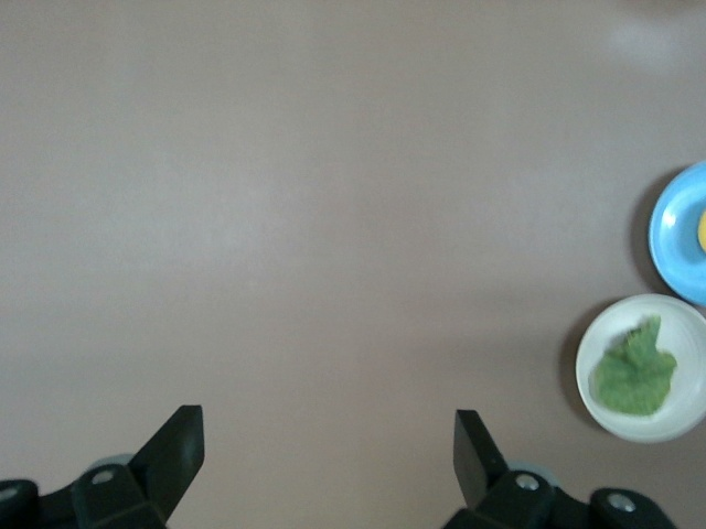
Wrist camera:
1. The spot at pixel [21, 68] is further than the spot at pixel [152, 478] by how much (centimeters)? Just the number.
46.4
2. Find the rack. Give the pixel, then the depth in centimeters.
No rack in this image.
3. Locate a blue plate with one point.
[675, 237]
4. Camera-to-lettuce range (centimeters)? Just the number.
57.7
